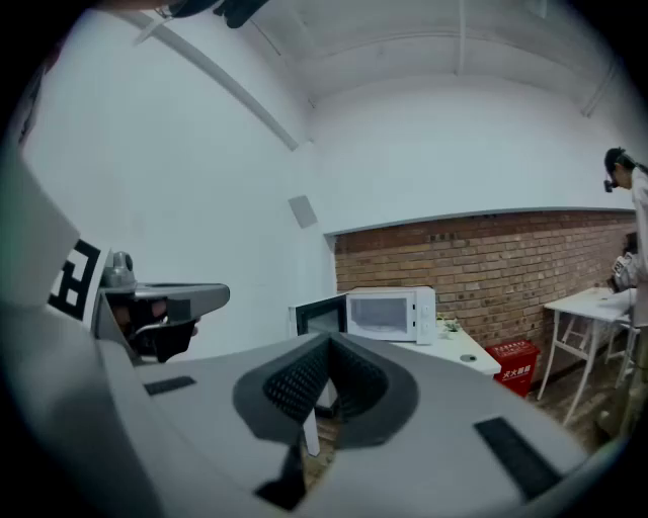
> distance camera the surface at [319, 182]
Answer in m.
1.152 meters
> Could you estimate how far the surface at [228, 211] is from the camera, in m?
0.606 meters
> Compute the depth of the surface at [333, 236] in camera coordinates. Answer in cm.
121.7 centimeters
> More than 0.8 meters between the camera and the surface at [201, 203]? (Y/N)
N
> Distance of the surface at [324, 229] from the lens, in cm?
109.2 centimeters
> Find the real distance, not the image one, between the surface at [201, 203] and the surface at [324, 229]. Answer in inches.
30.1 inches
